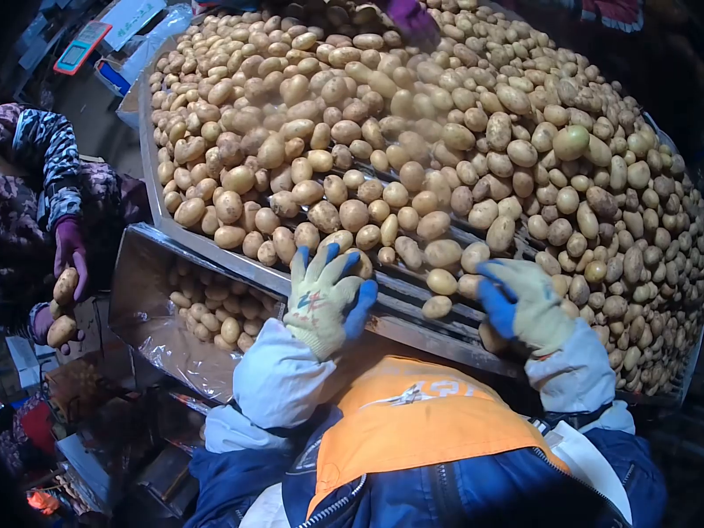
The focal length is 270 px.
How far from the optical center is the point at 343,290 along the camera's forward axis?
343 millimetres

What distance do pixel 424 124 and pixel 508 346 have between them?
0.428 metres

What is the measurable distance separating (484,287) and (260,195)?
39.9 cm

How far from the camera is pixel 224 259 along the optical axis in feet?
1.346

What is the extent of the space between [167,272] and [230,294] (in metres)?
0.200

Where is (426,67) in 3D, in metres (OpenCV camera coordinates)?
(0.143, -0.388, 0.415)

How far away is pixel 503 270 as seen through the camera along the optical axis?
31.0 cm

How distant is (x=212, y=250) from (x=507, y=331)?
0.459m

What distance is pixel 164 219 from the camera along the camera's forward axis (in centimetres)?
41.9

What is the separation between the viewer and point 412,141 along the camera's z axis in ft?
1.417

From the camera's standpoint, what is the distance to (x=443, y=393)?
28.6 cm

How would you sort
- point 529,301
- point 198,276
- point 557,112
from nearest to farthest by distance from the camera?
point 529,301 < point 557,112 < point 198,276

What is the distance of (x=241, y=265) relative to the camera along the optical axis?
40.7 cm

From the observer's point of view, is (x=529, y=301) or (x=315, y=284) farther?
(x=315, y=284)

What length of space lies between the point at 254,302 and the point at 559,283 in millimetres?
678

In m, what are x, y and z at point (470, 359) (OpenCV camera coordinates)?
(0.187, 0.154, 0.382)

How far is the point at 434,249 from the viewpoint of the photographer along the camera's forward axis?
413 mm

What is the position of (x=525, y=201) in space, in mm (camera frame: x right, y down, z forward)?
(330, -119, 427)

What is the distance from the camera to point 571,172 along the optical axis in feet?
1.115

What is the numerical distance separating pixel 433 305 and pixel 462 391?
0.153 meters

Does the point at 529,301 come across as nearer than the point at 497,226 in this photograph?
Yes

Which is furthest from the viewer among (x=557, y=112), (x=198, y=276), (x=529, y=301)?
(x=198, y=276)
